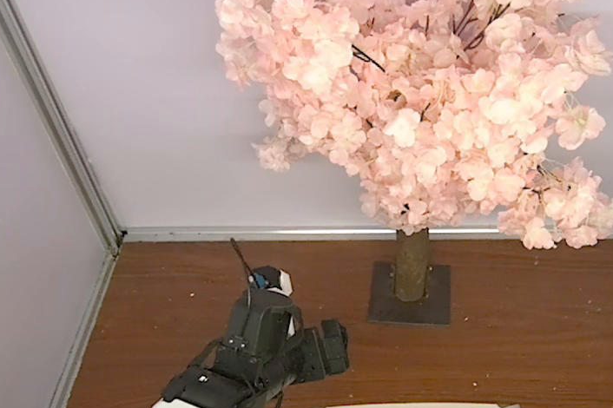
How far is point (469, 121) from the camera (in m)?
0.658
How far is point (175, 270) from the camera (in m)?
1.202
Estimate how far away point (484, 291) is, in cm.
113.7
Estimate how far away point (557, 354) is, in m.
1.057
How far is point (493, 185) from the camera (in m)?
0.749
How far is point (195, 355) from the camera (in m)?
0.642
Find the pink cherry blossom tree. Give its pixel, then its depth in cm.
(454, 87), 65.9 cm
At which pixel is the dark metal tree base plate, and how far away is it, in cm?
(385, 304), 112.5 cm
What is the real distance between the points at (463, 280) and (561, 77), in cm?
60.7
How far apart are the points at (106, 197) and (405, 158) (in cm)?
74.3
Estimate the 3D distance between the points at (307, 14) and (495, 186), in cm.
28.6
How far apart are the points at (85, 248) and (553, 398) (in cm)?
90.9
